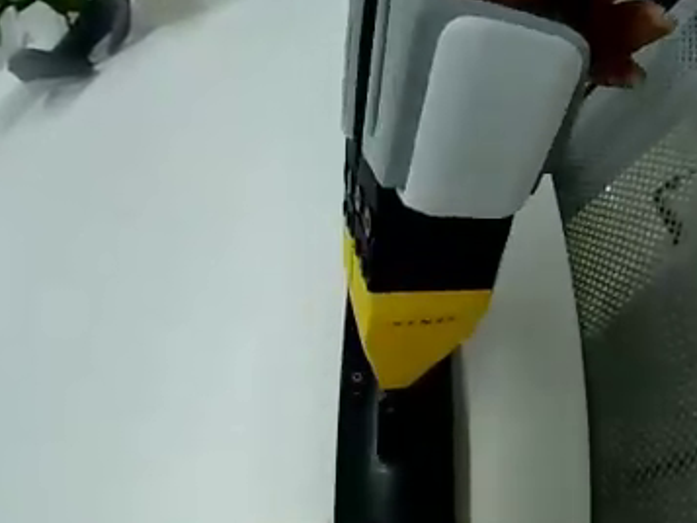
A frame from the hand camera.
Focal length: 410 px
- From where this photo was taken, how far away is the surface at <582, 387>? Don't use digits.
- thirteen centimetres
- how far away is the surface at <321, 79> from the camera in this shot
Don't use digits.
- twenty-seven centimetres
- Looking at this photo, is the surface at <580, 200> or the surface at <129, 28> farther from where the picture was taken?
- the surface at <129, 28>
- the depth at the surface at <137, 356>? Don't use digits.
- sixteen centimetres
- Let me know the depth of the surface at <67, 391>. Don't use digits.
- sixteen centimetres
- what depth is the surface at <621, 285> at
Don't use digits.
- fifteen centimetres
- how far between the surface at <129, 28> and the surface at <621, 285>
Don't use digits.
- fifty-eight centimetres
